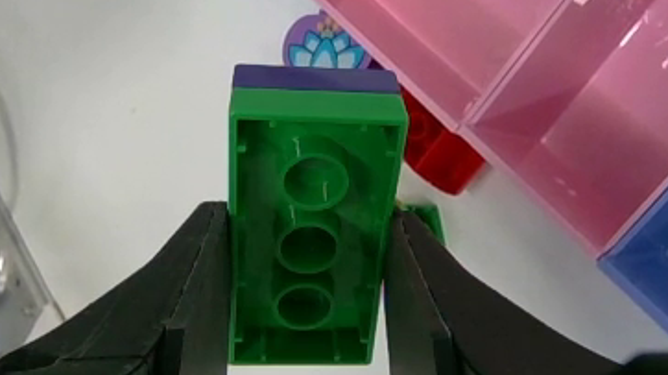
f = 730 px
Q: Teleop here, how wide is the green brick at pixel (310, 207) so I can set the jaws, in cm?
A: 3.0 cm or so.
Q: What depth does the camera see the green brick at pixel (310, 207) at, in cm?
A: About 13.2 cm from the camera.
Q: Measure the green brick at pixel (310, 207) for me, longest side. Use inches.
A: Maybe 2.4 in.
